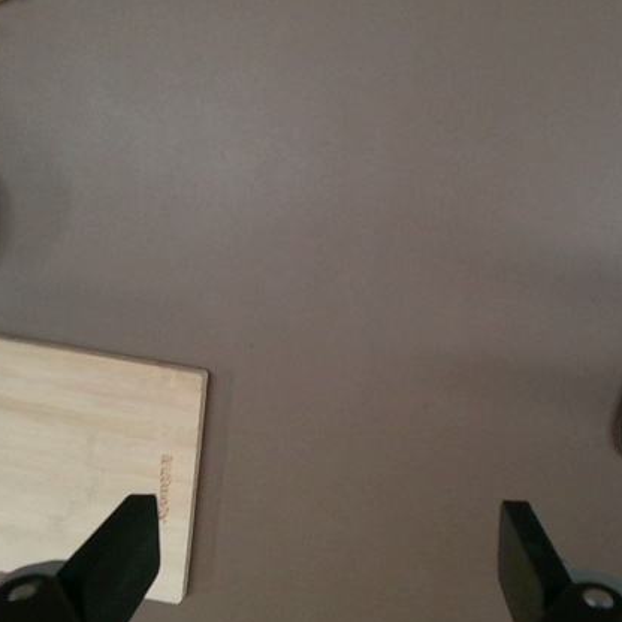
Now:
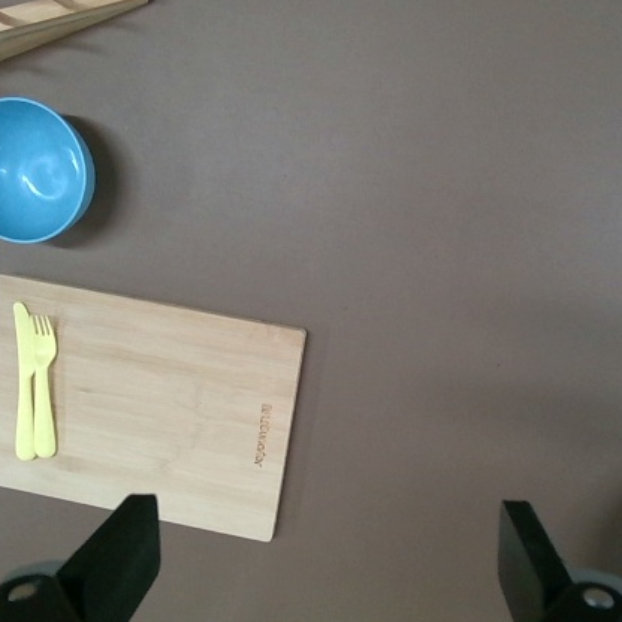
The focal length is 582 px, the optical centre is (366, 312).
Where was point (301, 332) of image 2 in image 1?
[200, 375]
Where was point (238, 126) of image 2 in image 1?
[118, 142]
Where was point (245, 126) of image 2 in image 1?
[126, 142]
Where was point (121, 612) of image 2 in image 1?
on the gripper
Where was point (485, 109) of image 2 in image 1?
[399, 117]
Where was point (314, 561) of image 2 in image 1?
out of view
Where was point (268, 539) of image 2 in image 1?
[178, 600]
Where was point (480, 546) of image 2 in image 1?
[413, 603]
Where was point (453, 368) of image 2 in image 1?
[375, 411]
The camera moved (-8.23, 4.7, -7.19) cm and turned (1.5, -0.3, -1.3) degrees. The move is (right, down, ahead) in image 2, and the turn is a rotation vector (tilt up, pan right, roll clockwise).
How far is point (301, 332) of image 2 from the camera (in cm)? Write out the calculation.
Match in image 1: (200, 375)
Lens distortion: small
With the camera's turn undone = (200, 375) rotated by (-1.5, 0.3, 1.3) degrees = (201, 387)
Parallax in x = 201 - 301 = -100 px
Pixels from centre = 201 - 366 = -165 px
Depth = (focal length * move right - pixels from centre * move ahead) / parallax = (582 * (-8.23) - (-165) * (-7.19)) / (-100) = (-4789.86 - 1186.35) / (-100) = -5976.21 / (-100) = 59.8 cm
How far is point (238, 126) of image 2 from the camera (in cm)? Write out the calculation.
Match in image 1: (118, 142)
Lens distortion: small
With the camera's turn undone = (118, 142) rotated by (-1.5, 0.3, 1.3) degrees = (127, 153)
Parallax in x = 127 - 238 = -111 px
Pixels from centre = 127 - 366 = -239 px
Depth = (focal length * move right - pixels from centre * move ahead) / parallax = (582 * (-8.23) - (-239) * (-7.19)) / (-111) = (-4789.86 - 1718.41) / (-111) = -6508.27 / (-111) = 58.6 cm
